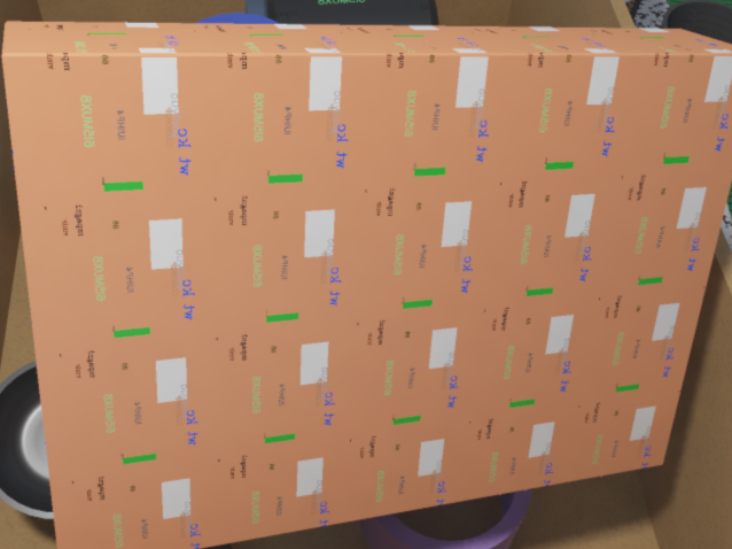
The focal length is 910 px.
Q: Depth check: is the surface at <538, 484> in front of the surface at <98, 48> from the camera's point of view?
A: no
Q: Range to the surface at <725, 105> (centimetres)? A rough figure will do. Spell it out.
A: thirty-five centimetres
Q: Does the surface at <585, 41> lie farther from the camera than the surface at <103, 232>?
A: yes
